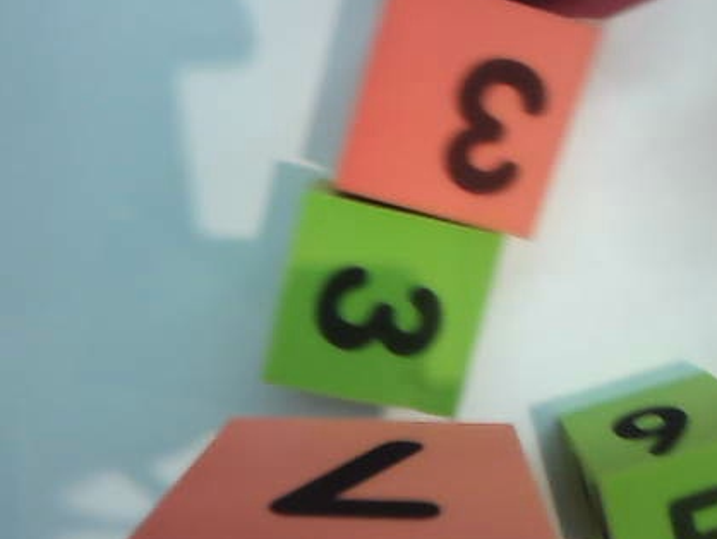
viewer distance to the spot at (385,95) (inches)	7.1
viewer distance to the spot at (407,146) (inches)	7.2
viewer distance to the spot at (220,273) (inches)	9.4
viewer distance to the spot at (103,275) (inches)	9.5
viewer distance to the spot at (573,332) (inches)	9.5
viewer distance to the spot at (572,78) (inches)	7.1
